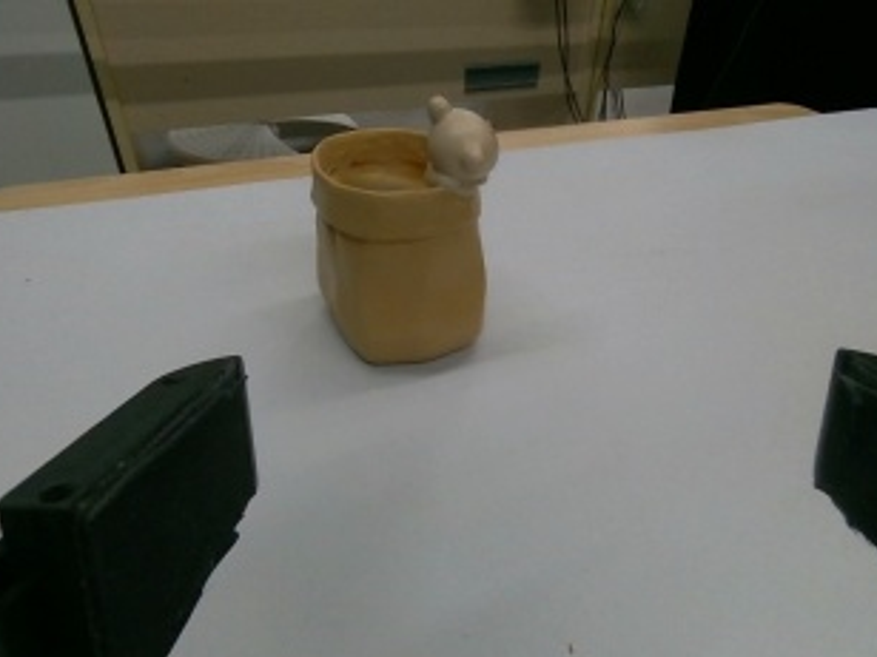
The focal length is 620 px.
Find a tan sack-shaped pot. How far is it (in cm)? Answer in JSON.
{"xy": [400, 246], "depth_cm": 23.8}
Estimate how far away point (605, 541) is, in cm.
20.4
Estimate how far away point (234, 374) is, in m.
0.087
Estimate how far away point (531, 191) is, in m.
0.426
